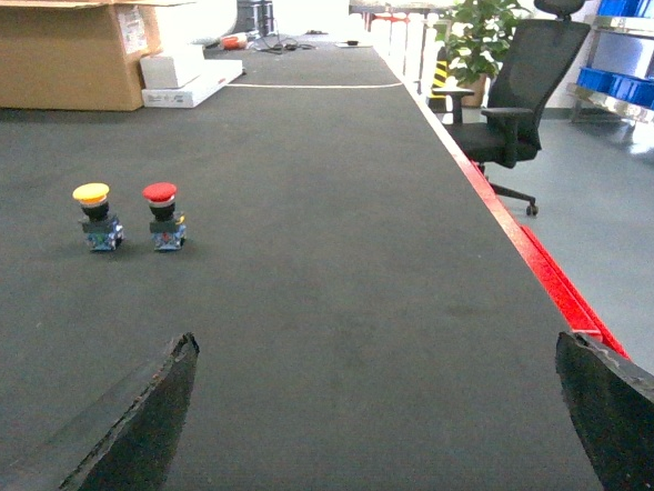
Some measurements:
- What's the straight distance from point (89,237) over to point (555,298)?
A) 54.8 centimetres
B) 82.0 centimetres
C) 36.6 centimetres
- A
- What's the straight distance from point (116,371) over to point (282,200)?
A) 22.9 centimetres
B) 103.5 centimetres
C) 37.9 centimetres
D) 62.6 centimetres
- C
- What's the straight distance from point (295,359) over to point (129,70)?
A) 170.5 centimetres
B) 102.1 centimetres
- B
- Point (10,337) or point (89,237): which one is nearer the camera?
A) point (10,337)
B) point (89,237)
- A
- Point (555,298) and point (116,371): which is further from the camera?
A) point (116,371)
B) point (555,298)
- B
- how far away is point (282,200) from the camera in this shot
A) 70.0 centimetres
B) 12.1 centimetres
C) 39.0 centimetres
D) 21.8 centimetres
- A
